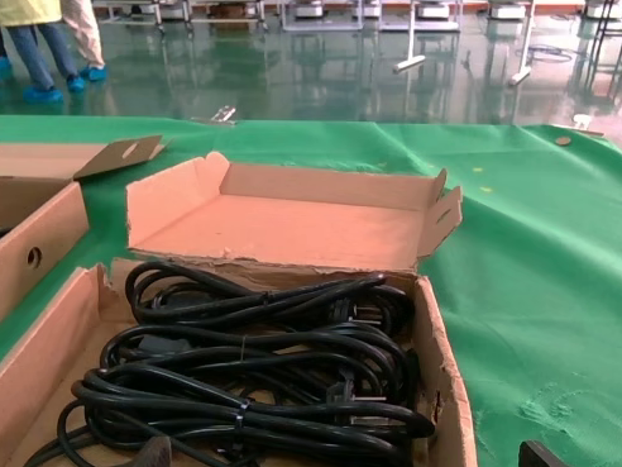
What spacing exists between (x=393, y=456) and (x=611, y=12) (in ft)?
16.59

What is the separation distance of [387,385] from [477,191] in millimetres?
310

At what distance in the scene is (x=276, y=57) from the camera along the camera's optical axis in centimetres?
403.3

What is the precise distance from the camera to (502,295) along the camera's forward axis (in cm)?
37.8

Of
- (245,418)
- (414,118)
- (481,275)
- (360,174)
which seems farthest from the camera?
(414,118)

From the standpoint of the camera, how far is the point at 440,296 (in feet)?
1.24

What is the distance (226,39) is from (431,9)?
186.1 cm

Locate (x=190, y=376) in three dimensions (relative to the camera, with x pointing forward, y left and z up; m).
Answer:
(0.300, 0.073, -0.087)

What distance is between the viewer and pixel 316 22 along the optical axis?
479.9 centimetres

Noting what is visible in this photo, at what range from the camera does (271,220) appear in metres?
0.47

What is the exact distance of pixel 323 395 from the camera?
0.945 ft

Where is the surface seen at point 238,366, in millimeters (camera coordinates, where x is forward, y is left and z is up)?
(300, 44, -81)

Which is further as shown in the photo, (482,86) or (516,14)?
(516,14)

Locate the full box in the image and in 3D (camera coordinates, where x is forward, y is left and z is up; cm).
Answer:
[453,386], at (23.5, -6.9, -7.4)

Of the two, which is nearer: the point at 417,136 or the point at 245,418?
the point at 245,418

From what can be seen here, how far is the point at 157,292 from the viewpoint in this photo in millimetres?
358

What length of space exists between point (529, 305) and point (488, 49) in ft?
13.44

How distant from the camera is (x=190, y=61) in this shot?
4.05 metres
